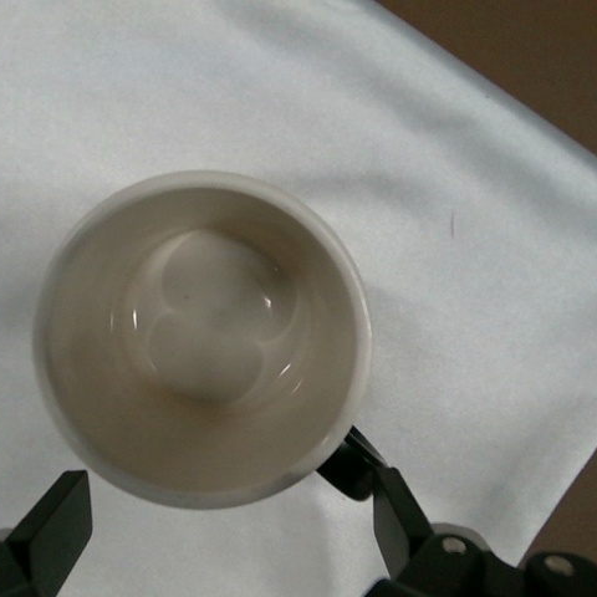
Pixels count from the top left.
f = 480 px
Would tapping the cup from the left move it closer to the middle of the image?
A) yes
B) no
A) yes
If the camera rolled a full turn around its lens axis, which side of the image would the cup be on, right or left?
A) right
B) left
B) left
